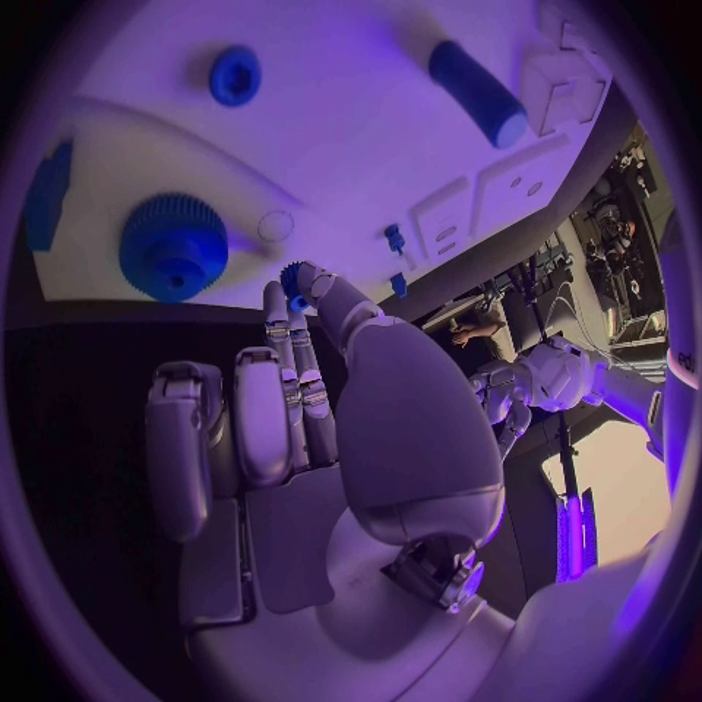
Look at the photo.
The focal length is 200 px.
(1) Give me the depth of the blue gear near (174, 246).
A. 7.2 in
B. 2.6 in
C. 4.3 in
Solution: B.
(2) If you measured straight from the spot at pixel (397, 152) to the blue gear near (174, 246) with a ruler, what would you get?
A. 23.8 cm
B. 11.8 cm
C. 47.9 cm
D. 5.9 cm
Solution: B.
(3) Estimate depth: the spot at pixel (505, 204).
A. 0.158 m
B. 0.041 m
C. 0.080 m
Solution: A.
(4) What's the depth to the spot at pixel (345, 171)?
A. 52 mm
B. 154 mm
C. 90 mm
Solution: C.
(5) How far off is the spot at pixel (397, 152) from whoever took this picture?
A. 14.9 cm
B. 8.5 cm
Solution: B.
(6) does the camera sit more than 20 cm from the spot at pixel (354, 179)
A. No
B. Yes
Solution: A.
